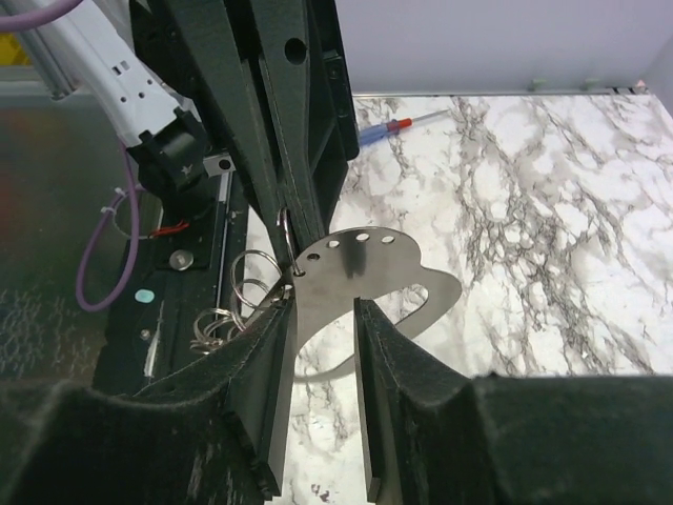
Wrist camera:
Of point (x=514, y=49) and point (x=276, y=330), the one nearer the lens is point (x=276, y=330).
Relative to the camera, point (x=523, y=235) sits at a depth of 22.1 in.
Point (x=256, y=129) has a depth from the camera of 5.9 in.
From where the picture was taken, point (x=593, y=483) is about 1.1 in away.
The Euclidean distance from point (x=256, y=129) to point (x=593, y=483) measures 5.7 in.
